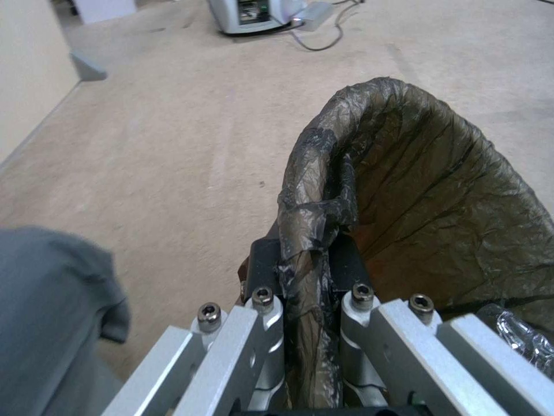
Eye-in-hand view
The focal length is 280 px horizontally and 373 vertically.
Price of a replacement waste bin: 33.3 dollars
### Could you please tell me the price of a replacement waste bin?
33.3 dollars

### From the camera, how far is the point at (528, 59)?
106.8 centimeters

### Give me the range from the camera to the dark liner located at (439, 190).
19.7 centimeters

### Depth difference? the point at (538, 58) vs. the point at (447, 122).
88.0 centimeters

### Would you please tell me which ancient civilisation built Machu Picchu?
The Inca

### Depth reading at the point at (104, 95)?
125.0 centimeters

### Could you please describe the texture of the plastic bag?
It is thin, shiny and covered in wrinkles and creases.

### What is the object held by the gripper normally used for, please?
Holding rubbish

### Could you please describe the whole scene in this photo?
A metal gripper is holding the rim of a bin lined with a dark, see-through plastic bag. Below is a plain beige floor, with a grey fabric-like shape at the left edge. In the background there is a pale piece of equipment with cables lying on the floor.

